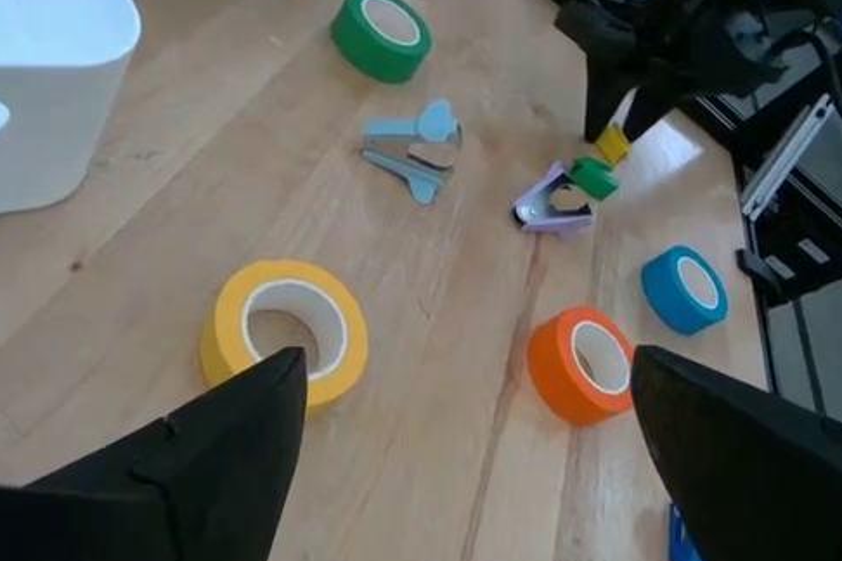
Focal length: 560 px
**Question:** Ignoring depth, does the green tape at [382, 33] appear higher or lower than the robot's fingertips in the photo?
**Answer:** Higher

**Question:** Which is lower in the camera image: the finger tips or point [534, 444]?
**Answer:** Point [534, 444]

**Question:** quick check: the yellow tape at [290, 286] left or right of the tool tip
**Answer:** Left

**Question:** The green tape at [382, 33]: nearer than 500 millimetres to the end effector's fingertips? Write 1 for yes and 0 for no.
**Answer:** 1

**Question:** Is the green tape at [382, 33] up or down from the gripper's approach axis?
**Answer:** Up

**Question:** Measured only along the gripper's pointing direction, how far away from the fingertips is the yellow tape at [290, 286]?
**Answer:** 0.112 metres

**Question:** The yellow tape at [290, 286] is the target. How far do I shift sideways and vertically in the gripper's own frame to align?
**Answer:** Left 0.061 metres / down 0.029 metres

